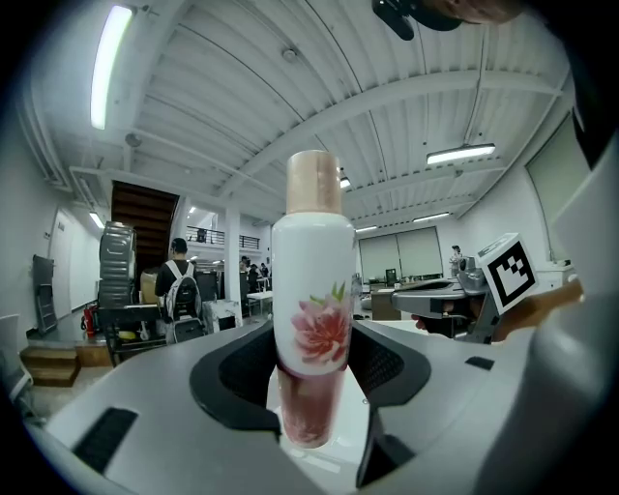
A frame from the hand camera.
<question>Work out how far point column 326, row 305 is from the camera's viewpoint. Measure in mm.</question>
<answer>roughly 61 mm</answer>
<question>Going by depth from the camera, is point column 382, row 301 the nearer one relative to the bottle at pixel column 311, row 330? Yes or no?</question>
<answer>no</answer>
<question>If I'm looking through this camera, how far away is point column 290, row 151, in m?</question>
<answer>roughly 1.852 m</answer>
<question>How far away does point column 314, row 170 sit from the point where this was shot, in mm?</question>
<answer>roughly 68 mm</answer>
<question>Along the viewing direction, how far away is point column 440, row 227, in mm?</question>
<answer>roughly 3916 mm</answer>
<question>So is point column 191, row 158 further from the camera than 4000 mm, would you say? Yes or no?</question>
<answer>no</answer>
